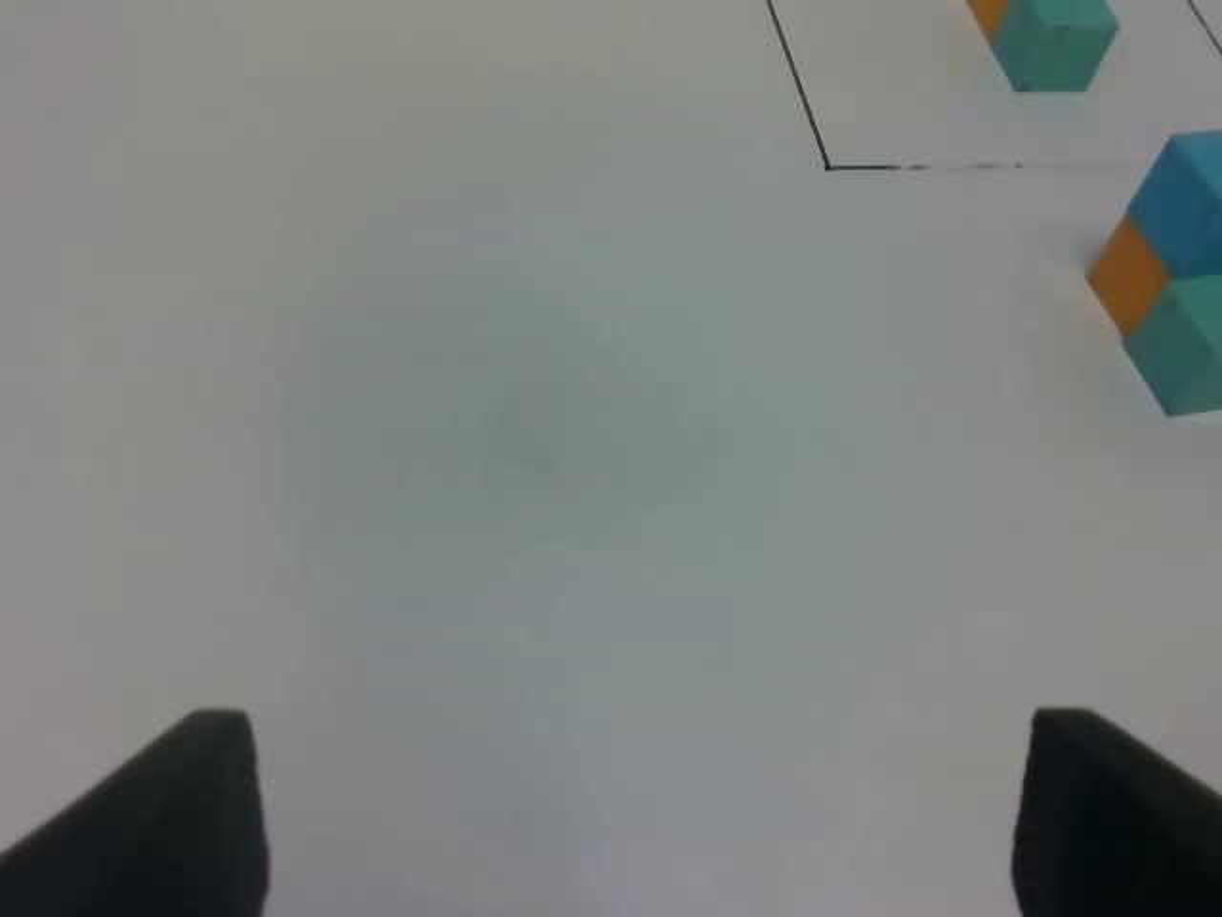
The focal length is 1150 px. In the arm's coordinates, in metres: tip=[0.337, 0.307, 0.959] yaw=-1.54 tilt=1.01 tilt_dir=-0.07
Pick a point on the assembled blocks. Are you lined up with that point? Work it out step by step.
Assembled blocks: at (1175, 293)
Where the gripper would land if lowered vertically: below the picture
Offset right in the picture ≈ 0.244 m
Offset up in the picture ≈ 0.262 m
Picture right, in the arm's axes = (cos(yaw), sin(yaw)) = (cos(-1.54), sin(-1.54)) = (0.031, -1.000)
Picture up, in the arm's axes = (-sin(yaw), cos(yaw)) = (1.000, 0.031)
Move = offset right × picture right + offset up × picture up = 0.244 × (0.031, -1.000) + 0.262 × (1.000, 0.031) = (0.270, -0.236) m
Target = tip + move = (0.337, 0.307) + (0.270, -0.236) = (0.607, 0.071) m
Distance to move = √(0.270² + (-0.236)²) = 0.359 m
Lined up (within 0.02 m)? 0.359 ≥ 0.02, so no
